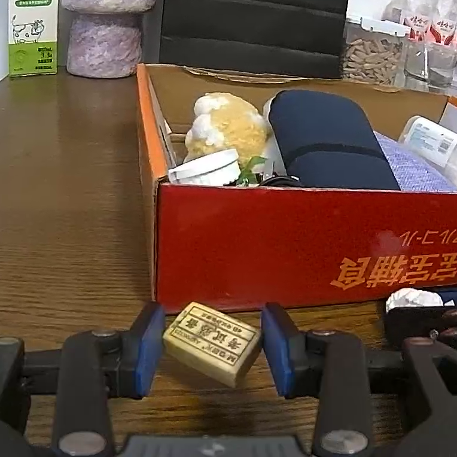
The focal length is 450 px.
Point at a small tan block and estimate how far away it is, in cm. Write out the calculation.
Pixel: (210, 341)
Opposite edges: (197, 370), (225, 315)
Span in pixels = sqrt((225 - 197)**2 + (370 - 315)**2) = 62 px
True span ~ 2.2 cm
Distance from the camera = focal length * true span / span in pixels = 450 * 2.2 / 62 = 16.0 cm
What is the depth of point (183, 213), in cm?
17.9
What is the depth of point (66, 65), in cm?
64.1
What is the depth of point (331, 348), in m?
0.097
